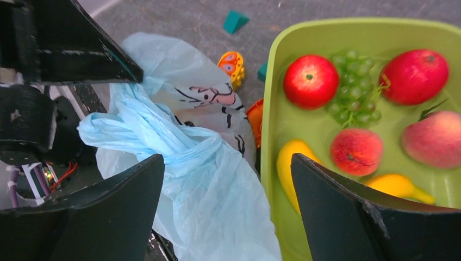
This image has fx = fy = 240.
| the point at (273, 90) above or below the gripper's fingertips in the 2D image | Above |
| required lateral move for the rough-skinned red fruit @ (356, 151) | Right |
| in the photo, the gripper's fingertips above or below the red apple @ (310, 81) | Below |
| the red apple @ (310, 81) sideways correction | 11 centimeters right |
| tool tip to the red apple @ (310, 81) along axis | 17 centimeters |
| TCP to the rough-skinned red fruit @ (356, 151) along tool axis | 8 centimeters |
